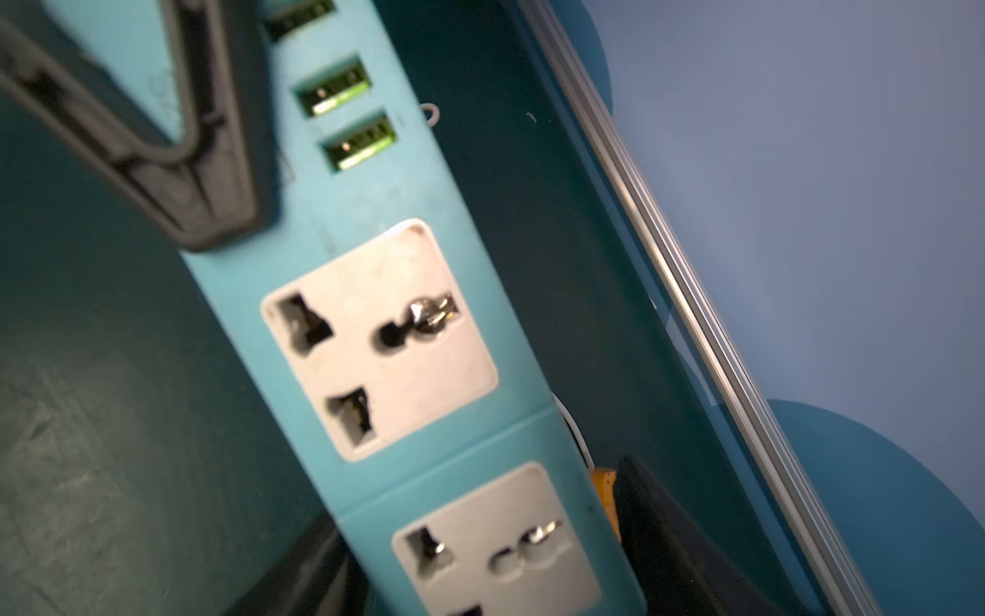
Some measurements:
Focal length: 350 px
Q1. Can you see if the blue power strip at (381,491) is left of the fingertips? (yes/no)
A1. Yes.

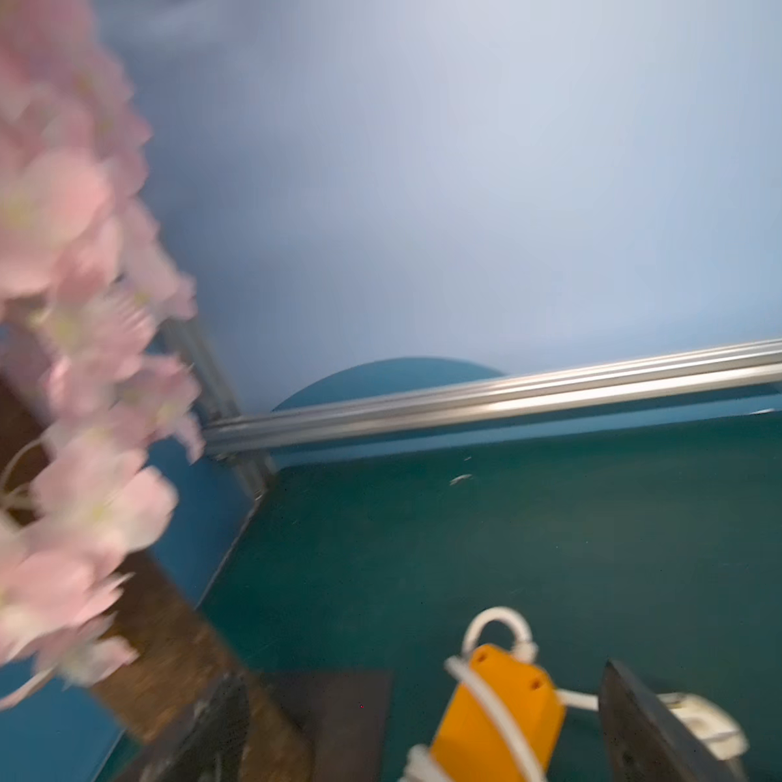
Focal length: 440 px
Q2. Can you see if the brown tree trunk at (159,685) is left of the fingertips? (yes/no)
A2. Yes.

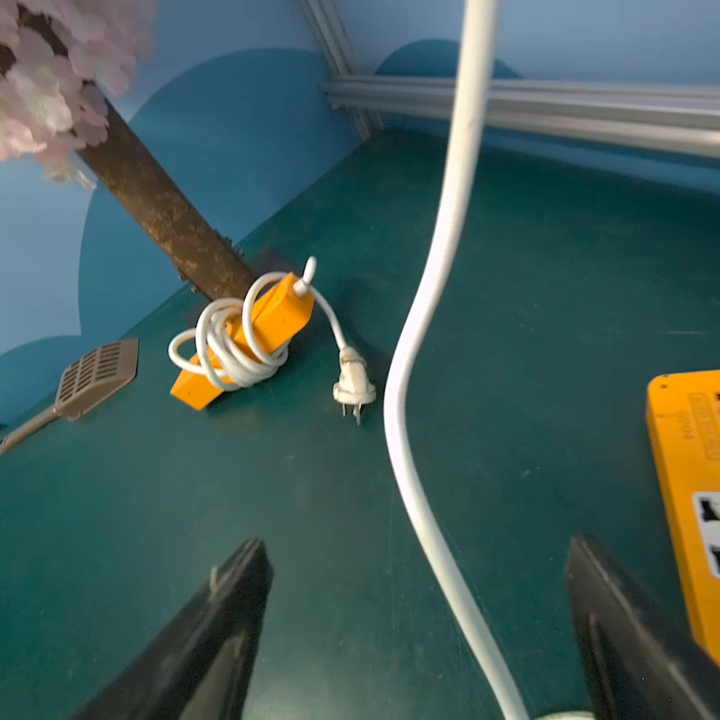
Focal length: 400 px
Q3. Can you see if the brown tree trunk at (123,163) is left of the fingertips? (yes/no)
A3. Yes.

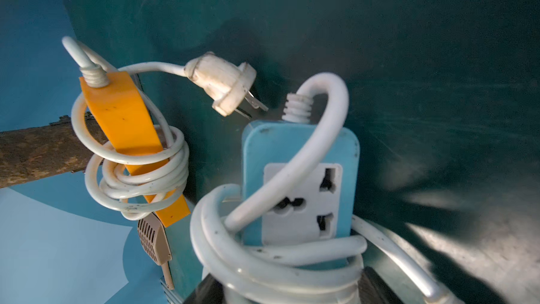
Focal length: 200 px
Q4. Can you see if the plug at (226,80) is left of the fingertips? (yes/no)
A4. Yes.

